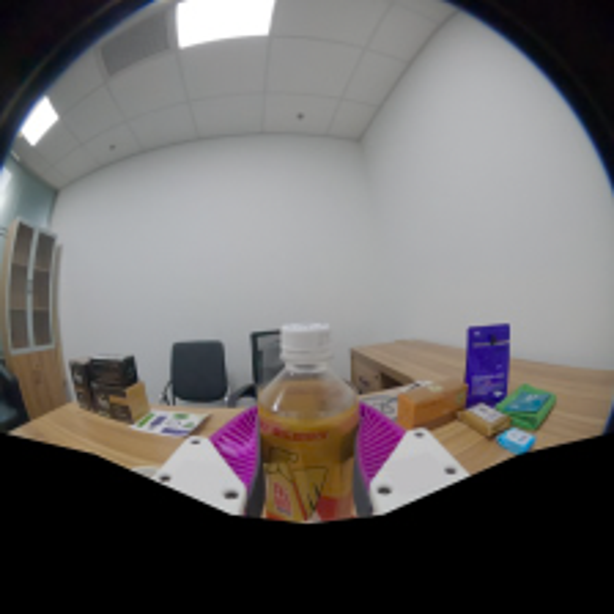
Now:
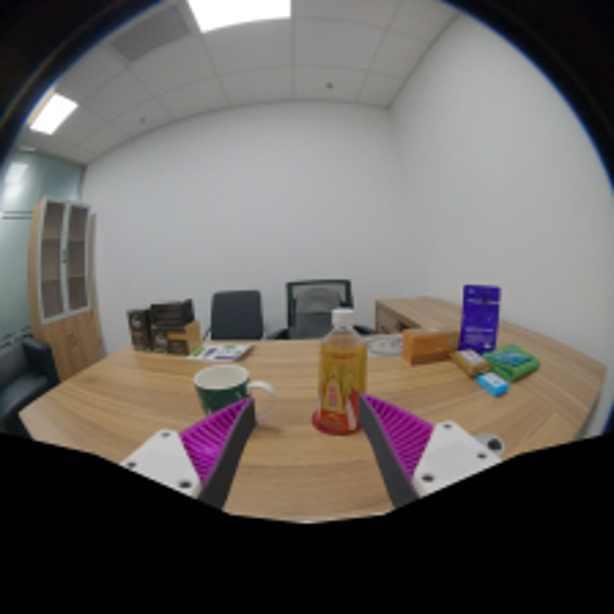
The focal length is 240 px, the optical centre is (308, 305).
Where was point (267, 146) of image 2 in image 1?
[232, 183]
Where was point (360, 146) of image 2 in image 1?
[329, 182]
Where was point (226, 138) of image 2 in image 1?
[191, 173]
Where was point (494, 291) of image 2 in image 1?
[504, 330]
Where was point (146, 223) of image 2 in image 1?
[107, 262]
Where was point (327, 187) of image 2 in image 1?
[294, 227]
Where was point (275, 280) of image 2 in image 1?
[240, 330]
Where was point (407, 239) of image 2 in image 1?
[380, 280]
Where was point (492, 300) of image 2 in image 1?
[500, 340]
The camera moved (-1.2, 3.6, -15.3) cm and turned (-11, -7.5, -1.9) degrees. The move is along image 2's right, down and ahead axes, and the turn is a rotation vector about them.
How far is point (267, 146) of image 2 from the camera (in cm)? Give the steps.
Match in image 1: (232, 183)
Lens distortion: too large to triangulate
Estimated depth ≈ 160.0 cm
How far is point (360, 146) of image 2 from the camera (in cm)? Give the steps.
Match in image 1: (329, 182)
Lens distortion: too large to triangulate
Estimated depth ≈ 164.6 cm
